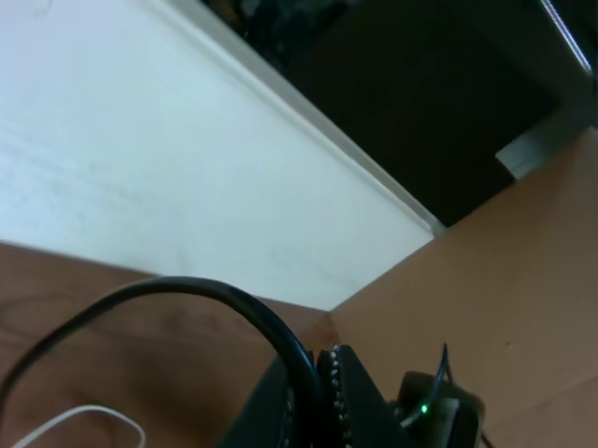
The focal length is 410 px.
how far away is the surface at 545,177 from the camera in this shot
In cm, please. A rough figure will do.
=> The depth is 87 centimeters.
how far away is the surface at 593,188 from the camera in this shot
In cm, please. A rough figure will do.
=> The depth is 81 centimeters.
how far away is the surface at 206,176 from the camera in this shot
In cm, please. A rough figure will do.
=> The depth is 56 centimeters.
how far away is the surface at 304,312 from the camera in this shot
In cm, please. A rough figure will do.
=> The depth is 102 centimeters.
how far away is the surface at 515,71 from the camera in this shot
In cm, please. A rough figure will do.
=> The depth is 78 centimeters.
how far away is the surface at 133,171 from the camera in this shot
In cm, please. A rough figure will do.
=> The depth is 51 centimeters.
